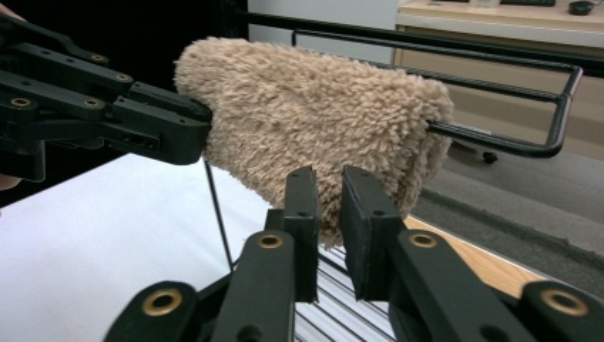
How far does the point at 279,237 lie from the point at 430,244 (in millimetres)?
33

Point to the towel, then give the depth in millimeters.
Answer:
(314, 121), 139 millimeters

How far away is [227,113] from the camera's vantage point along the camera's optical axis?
6.07 inches

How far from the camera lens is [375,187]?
0.087 meters

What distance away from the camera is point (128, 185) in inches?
20.45

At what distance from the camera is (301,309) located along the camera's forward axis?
0.335 m

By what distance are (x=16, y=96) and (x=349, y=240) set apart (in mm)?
135

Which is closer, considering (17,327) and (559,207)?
(17,327)

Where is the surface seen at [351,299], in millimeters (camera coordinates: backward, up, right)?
(-343, -143, 55)

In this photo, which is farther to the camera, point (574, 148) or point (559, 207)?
point (559, 207)

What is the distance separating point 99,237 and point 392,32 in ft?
3.110

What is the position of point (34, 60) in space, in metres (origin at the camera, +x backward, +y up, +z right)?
(-0.143, 0.051, -0.124)

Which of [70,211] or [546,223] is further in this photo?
[546,223]

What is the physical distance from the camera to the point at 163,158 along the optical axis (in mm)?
147

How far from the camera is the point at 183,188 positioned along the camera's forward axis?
51.2 centimetres

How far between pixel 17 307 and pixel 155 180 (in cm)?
24.1

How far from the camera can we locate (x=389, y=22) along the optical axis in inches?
48.92

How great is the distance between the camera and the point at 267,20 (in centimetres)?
128.1
